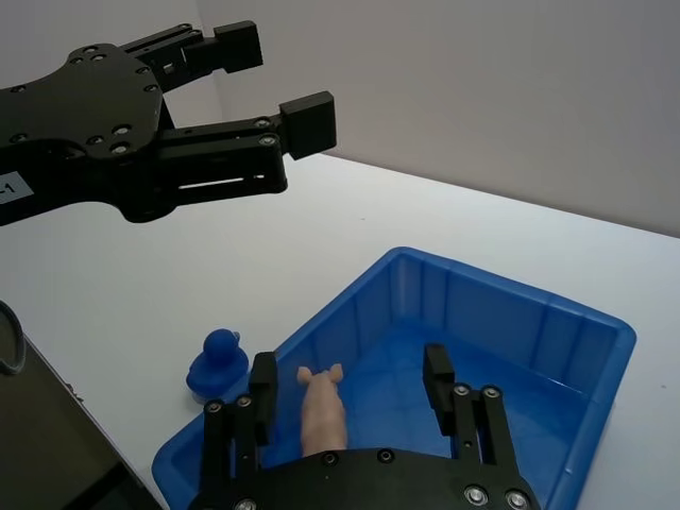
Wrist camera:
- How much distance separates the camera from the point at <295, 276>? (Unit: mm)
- It's roughly 449 millimeters from the lens.
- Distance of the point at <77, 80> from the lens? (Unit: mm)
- Roughly 146 millimeters from the viewpoint.
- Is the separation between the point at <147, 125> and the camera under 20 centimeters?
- Yep
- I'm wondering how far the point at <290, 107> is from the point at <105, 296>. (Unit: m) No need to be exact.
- About 0.41 meters, straight-line.
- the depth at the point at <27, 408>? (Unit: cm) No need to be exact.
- Roughly 102 centimeters from the viewpoint.
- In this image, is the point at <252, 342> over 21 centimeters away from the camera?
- Yep
